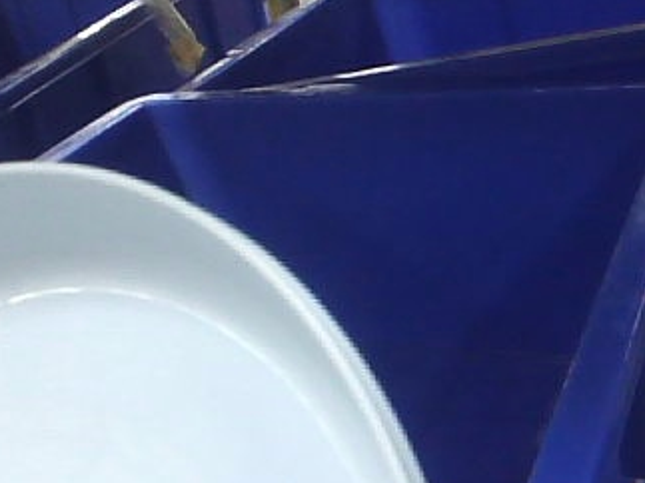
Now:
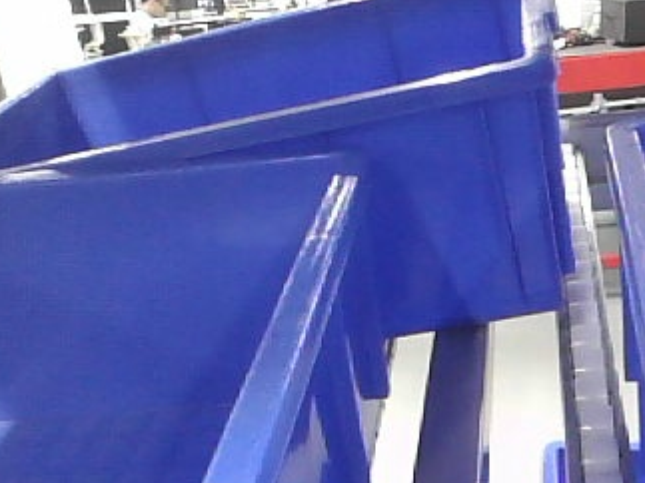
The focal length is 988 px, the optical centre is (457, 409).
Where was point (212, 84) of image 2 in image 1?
out of view
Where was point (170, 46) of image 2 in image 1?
out of view
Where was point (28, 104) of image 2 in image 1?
[332, 7]
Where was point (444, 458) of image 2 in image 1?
out of view
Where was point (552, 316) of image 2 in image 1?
out of view
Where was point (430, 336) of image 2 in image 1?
out of view
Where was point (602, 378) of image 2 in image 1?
out of view
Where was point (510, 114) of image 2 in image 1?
out of view
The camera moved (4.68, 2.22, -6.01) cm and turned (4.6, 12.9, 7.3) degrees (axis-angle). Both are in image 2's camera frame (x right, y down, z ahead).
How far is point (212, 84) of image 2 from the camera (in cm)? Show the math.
In image 1: out of view, so can't triangulate
Depth ≈ 93.6 cm
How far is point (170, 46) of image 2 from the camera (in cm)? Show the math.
In image 1: out of view, so can't triangulate
Depth ≈ 93.2 cm
